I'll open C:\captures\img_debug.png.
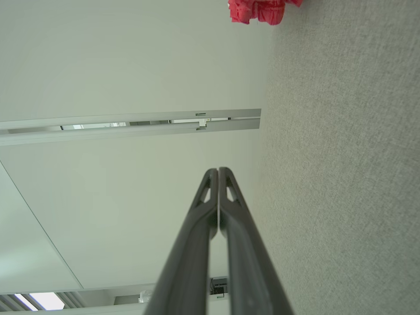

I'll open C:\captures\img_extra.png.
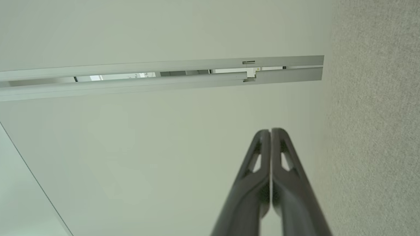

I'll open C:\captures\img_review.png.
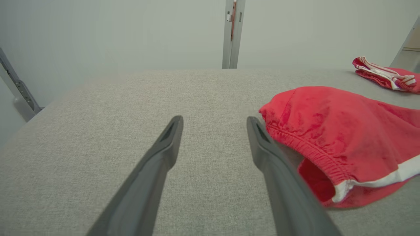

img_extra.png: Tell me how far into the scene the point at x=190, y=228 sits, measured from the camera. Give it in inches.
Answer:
43.8 inches
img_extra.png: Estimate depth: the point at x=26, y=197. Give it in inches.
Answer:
41.4 inches
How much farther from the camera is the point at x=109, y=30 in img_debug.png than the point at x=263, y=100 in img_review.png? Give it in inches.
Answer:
10.9 inches
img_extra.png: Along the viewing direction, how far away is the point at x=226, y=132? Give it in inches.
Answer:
33.9 inches
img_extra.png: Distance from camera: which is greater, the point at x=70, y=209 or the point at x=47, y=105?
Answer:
the point at x=70, y=209
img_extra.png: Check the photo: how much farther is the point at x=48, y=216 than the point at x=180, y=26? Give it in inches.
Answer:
15.4 inches
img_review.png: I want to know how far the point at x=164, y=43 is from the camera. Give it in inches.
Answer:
27.4 inches
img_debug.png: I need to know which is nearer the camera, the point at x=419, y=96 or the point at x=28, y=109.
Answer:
the point at x=419, y=96
